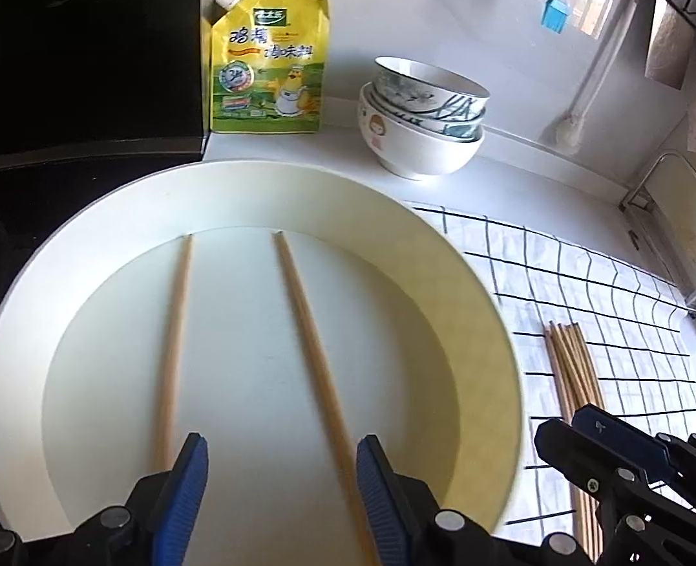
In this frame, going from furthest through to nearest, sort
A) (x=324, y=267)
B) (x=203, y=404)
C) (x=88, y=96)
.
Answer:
(x=88, y=96) > (x=324, y=267) > (x=203, y=404)

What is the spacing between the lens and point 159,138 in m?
0.370

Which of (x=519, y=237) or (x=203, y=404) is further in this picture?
(x=519, y=237)

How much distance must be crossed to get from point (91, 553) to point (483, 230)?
383 millimetres

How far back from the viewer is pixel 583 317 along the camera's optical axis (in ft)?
1.195

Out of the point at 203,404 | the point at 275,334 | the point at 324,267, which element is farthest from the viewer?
the point at 324,267

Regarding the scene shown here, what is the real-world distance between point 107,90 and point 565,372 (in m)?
0.501

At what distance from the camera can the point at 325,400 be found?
8.68 inches

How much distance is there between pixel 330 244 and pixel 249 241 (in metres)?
0.060

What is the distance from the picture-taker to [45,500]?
5.17 inches

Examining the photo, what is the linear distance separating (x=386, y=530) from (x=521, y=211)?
452mm

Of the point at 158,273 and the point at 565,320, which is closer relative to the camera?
the point at 158,273

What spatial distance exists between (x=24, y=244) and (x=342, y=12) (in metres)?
0.391

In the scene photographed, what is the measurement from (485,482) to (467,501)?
15 mm

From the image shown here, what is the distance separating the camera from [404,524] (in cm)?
7.3

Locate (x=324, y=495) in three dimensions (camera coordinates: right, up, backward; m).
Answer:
(-0.009, -0.111, -0.187)

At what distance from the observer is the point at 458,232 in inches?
14.34

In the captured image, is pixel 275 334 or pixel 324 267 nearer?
pixel 275 334

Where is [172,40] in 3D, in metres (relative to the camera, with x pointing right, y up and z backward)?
(-0.146, 0.231, -0.289)

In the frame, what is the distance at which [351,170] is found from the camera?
0.413 m

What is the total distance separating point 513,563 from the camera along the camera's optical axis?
0.210ft

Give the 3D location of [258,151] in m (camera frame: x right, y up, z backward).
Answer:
(-0.091, 0.144, -0.403)

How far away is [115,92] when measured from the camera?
314mm
